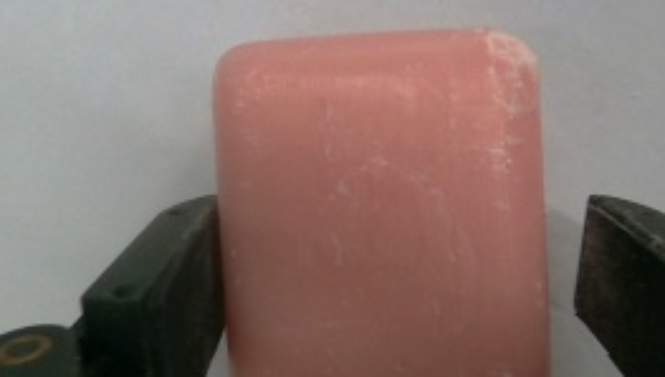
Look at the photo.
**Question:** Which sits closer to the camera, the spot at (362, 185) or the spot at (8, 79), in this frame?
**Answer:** The spot at (362, 185).

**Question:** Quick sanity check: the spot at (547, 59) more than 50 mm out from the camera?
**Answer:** Yes.

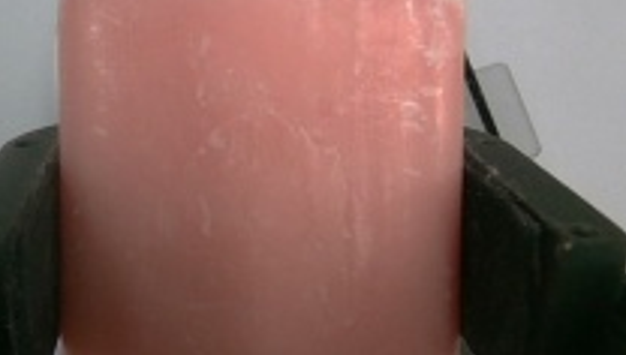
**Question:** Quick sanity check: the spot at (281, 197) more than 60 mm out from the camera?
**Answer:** Yes.

